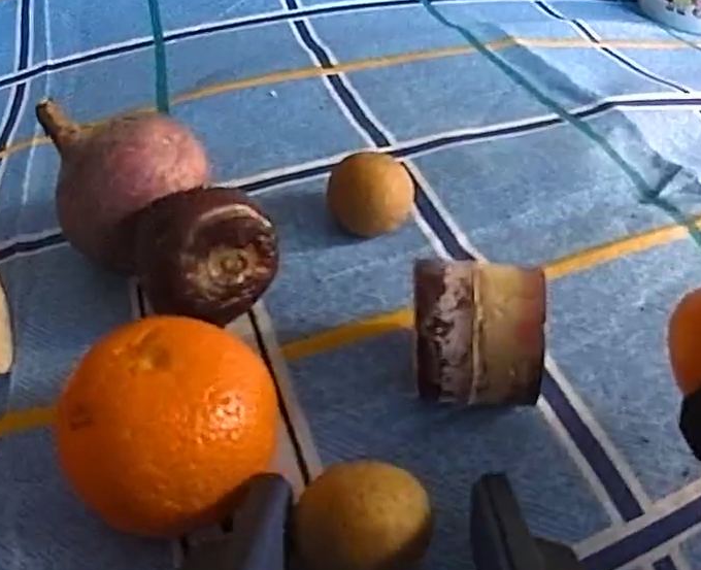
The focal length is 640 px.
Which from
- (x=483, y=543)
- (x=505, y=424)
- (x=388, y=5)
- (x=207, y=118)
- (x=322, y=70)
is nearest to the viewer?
(x=483, y=543)

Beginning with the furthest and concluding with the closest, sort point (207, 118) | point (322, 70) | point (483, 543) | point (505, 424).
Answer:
1. point (322, 70)
2. point (207, 118)
3. point (505, 424)
4. point (483, 543)

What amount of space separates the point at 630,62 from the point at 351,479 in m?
0.28

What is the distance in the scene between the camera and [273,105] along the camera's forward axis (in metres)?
0.26

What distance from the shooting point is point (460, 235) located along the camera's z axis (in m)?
0.19

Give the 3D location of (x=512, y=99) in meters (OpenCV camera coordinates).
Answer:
(0.069, -0.081, 0.257)

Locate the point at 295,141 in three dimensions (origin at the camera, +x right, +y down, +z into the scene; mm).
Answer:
(-21, -55, 237)

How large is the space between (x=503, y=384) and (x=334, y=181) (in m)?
0.09

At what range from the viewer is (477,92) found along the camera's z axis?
0.26 metres

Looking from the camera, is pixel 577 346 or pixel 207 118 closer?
pixel 577 346

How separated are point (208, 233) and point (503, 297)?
7.3 centimetres

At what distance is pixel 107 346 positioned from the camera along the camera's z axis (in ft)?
0.39

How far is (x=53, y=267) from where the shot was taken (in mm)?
188

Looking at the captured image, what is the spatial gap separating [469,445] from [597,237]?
0.286 ft

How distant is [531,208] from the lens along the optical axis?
0.20 m

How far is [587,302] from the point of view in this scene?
169mm

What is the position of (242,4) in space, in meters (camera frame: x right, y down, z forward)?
(-0.063, -0.161, 0.334)

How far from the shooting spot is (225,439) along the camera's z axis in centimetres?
11.2

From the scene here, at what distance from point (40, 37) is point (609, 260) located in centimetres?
31.6

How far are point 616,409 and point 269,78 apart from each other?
209 mm

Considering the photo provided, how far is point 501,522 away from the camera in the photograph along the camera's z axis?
9.5 cm

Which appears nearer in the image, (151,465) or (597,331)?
(151,465)

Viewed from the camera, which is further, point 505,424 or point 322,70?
point 322,70
